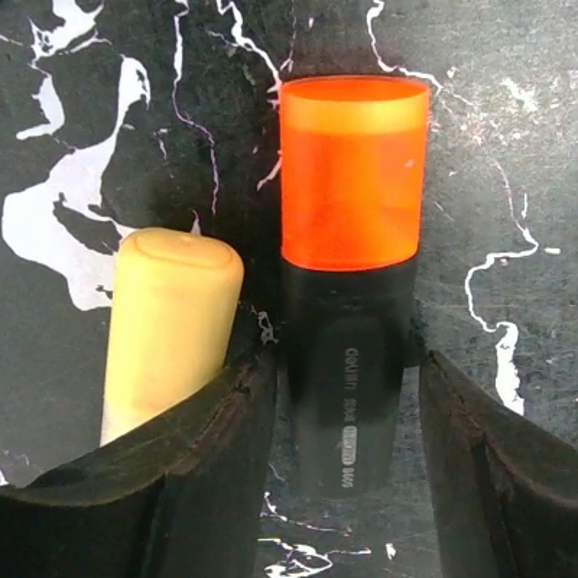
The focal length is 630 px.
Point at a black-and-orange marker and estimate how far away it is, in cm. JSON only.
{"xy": [354, 119], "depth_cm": 10.3}
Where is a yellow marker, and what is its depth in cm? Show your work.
Pixel: (175, 266)
Edges: (111, 333), (225, 348)
Span in pixels = √((225 - 111)² + (348 - 333)²) = 115 px
True span ≈ 2.3 cm
Distance from the camera = focal length × true span / span in pixels = 630 × 2.3 / 115 = 12.6 cm
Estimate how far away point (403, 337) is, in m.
0.13
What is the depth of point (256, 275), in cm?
13.7
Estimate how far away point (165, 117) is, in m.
0.12
